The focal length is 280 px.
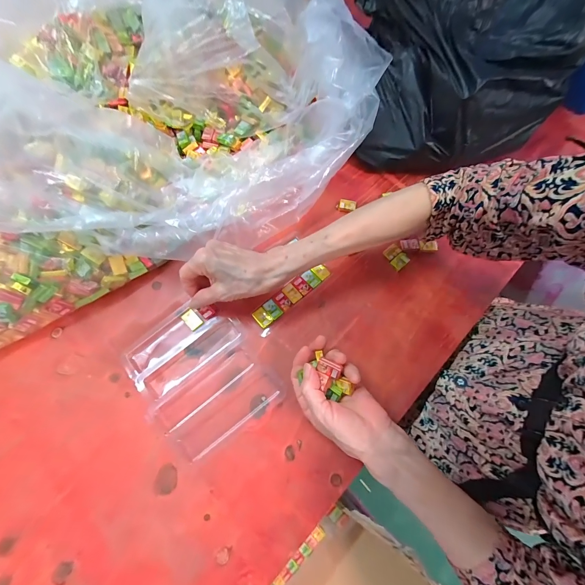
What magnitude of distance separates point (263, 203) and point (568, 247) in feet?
1.08

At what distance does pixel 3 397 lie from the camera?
0.34 metres

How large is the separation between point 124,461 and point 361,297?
342 mm

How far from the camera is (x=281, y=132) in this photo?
0.42 meters

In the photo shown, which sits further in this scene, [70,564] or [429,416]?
[429,416]

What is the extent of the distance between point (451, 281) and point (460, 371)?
121mm

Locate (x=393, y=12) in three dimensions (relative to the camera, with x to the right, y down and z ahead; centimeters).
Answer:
(15.0, -41.6, 42.0)

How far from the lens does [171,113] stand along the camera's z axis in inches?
17.26

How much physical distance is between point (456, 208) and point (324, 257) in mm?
143

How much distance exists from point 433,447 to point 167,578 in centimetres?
33.8

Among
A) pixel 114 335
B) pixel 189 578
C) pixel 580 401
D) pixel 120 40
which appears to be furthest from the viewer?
pixel 120 40

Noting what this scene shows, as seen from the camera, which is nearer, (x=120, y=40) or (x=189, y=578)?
(x=189, y=578)

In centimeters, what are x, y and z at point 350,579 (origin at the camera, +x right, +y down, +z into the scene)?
(12.1, 60.1, 59.2)

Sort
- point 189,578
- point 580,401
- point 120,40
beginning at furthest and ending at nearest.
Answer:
1. point 120,40
2. point 189,578
3. point 580,401

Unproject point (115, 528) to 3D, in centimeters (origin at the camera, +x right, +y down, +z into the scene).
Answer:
(-18.5, 24.7, 29.5)

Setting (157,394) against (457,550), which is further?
(157,394)

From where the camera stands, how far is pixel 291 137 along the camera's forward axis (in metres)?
0.43

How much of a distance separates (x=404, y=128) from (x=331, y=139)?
106 mm

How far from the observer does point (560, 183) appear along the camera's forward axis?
228 mm

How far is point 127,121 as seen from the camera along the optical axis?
393 millimetres

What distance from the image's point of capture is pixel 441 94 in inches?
14.67

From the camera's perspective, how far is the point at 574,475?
22.6cm

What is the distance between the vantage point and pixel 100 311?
14.77 inches
